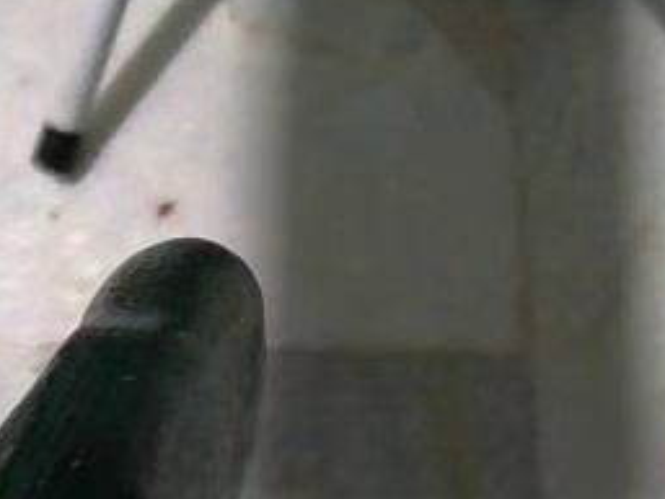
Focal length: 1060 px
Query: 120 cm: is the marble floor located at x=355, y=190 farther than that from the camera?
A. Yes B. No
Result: B.
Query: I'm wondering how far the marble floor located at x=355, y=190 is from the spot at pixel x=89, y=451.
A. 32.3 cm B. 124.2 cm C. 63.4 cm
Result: C.
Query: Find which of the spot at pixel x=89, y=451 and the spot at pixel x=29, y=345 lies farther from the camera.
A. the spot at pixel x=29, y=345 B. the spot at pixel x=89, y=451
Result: A.
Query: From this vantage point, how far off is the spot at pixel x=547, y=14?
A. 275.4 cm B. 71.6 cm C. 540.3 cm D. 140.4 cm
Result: B.
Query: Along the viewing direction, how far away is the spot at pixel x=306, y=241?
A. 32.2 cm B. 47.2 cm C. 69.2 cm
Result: C.
